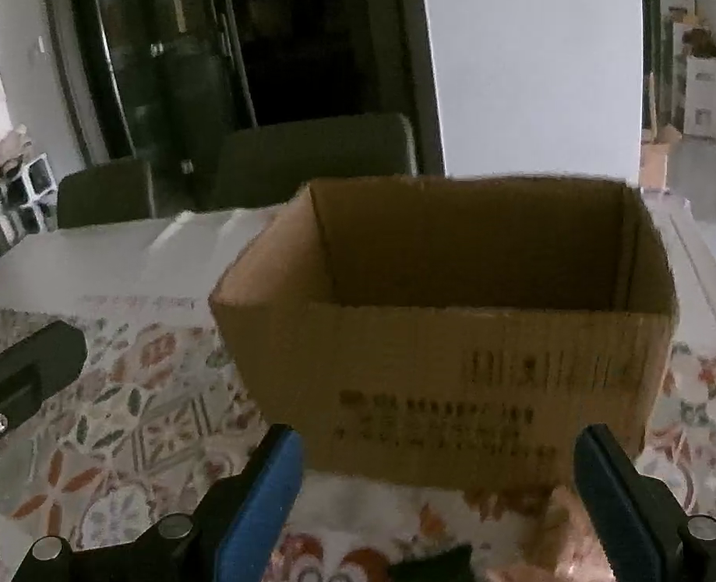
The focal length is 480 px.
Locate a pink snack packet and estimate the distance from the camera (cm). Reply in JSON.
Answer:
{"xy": [557, 581], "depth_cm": 18.9}

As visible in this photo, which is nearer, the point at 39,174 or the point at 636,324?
the point at 636,324

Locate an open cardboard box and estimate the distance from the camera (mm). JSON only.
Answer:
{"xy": [447, 370], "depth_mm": 214}

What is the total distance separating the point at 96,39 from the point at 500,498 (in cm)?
213.0

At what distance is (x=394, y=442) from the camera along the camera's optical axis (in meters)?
0.27

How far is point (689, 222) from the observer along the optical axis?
484mm

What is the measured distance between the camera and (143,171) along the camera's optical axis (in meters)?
0.86

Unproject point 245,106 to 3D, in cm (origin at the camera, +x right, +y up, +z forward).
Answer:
(-42.3, 65.5, 161.1)

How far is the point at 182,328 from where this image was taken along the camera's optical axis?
1.687 feet

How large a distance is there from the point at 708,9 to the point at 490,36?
2.81 meters

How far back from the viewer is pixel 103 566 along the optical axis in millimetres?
71

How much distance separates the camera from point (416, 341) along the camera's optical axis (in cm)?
21.0

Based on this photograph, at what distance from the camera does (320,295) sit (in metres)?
0.37

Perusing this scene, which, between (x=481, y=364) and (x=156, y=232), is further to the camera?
(x=156, y=232)

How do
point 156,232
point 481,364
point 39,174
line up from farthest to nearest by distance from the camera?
point 39,174 → point 156,232 → point 481,364

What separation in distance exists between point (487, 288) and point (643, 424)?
171 millimetres

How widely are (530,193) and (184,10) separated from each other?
5.527ft

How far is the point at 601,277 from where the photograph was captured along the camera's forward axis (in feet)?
1.01

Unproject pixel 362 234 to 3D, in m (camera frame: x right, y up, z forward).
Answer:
(0.003, 0.042, 0.357)
